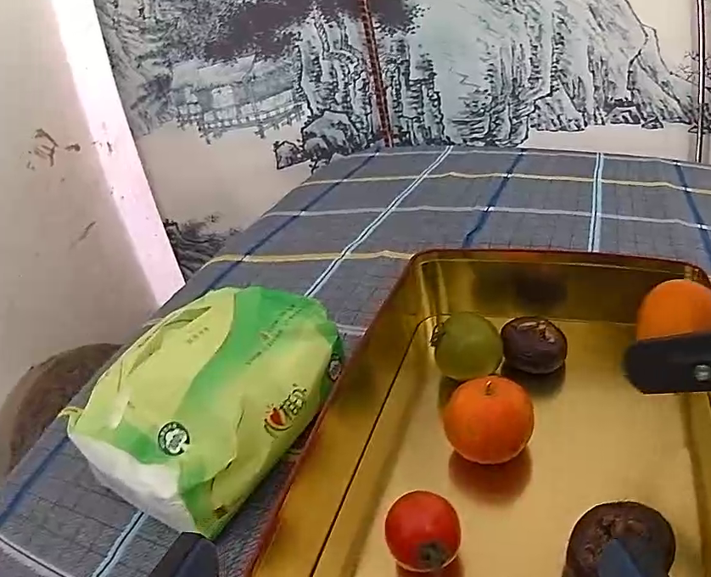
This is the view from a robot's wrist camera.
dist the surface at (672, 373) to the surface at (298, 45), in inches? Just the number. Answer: 30.9
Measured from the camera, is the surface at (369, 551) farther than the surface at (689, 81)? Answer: no
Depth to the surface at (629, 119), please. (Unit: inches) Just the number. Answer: 27.3
